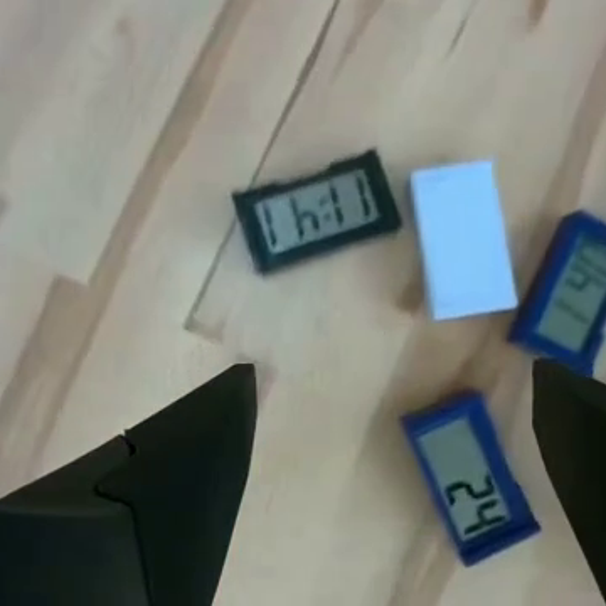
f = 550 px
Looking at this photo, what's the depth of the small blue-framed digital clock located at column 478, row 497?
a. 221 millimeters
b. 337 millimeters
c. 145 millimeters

a

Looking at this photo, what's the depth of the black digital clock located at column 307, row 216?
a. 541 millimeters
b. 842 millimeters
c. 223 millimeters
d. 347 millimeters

c

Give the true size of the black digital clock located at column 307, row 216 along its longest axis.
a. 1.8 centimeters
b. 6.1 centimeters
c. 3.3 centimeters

b

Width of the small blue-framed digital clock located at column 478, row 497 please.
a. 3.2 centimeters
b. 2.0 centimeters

a

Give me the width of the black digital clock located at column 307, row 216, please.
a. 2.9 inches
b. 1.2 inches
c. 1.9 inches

b

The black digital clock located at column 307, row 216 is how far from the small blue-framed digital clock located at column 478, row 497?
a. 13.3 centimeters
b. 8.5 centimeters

a

